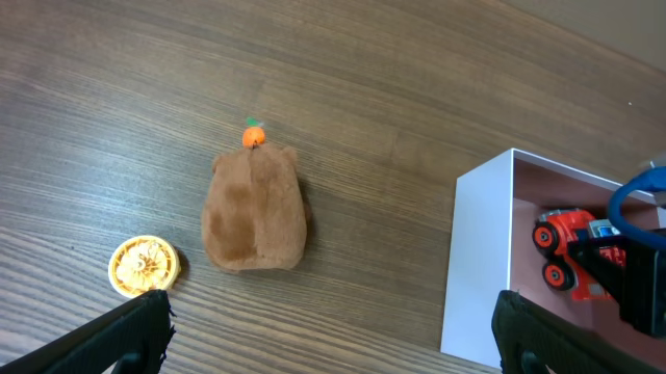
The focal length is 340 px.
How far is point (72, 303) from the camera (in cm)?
27.2
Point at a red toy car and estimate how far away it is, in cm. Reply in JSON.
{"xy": [558, 224], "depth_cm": 36.4}
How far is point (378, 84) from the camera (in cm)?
40.9
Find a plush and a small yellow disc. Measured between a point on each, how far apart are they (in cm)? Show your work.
Plush: pixel (253, 214), depth ≈ 25.1 cm
Small yellow disc: pixel (144, 264), depth ≈ 27.2 cm
Gap across the image ≈ 10.3 cm
Depth gap = 27.2 − 25.1 = 2.1 cm
Distance = √(gap across the image² + depth gap²) = √(10.3² + 2.1²) = 10.5 cm
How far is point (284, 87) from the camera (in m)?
0.378
